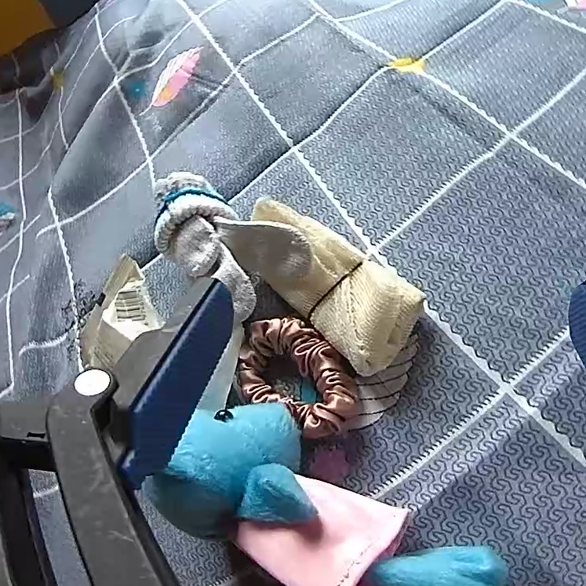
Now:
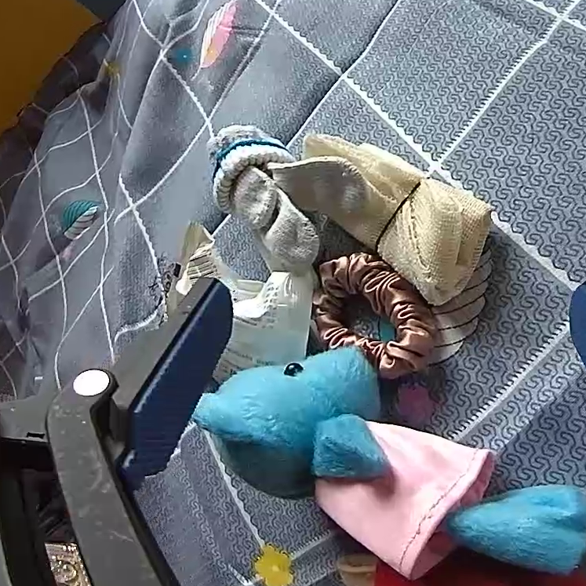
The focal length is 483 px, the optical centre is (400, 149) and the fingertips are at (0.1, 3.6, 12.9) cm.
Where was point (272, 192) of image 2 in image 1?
[216, 245]
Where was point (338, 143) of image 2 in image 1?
[289, 212]
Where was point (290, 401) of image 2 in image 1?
[224, 444]
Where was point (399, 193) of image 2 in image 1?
[341, 269]
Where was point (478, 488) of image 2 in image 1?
[395, 544]
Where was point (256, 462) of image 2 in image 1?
[180, 499]
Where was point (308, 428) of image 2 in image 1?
[241, 472]
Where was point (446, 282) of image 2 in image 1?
[376, 356]
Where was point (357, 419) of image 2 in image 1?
[286, 469]
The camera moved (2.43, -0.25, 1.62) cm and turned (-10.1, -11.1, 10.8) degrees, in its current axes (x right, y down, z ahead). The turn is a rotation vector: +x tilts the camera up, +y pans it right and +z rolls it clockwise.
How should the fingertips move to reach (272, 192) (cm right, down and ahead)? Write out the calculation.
Match in image 1: (216, 245)
Lens distortion: too large to triangulate
Estimated depth ≈ 24.3 cm
Right of the camera ≈ -6.6 cm
Down from the camera ≈ 2.2 cm
From the fingertips = (right, down, depth) - fingertips = (-6.6, 2.2, 24.3) - (0.1, 3.6, 12.9) = (-6.7, -1.4, 11.4) cm
Would the fingertips close on that exact spot? no
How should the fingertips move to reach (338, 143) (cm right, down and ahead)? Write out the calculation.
Match in image 1: (289, 212)
Lens distortion: small
Without the rotation = (289, 212) rotated by (10.1, 11.1, -10.8) degrees = (390, 137)
Parallax in x = 390 - 338 = 52 px
Pixels from centre = 390 - 400 = -10 px
Depth = (focal length * move right - pixels from centre * move ahead) / parallax = (483 * 2.43 - (-10) * 1.62) / 52 = (1173.69 - (-16.2)) / 52 = 1189.89 / 52 = 22.9 cm
Right of the camera = (x - centre x) * depth / focal length = (338 - 400) * 22.9 / 483 = -2.9 cm
Down from the camera = (y - centre y) * depth / focal length = (143 - 149) * 22.9 / 483 = -0.3 cm
From the fingertips = (right, down, depth) - fingertips = (-2.9, -0.3, 22.9) - (0.1, 3.6, 12.9) = (-3.0, -3.9, 10.0) cm
Would the fingertips close on that exact spot? no
